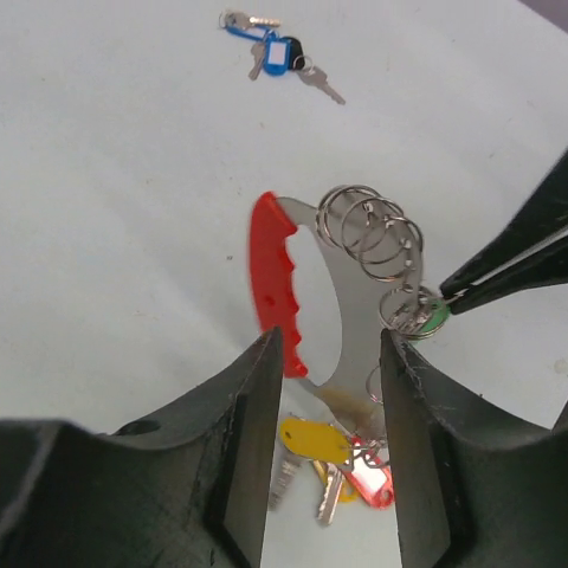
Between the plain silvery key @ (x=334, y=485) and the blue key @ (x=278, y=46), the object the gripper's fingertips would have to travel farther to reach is the blue key.
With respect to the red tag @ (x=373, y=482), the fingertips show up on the left side of the frame.
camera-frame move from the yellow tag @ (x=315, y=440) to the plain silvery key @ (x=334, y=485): 0.011 metres right, 0.027 metres down and 0.001 metres forward
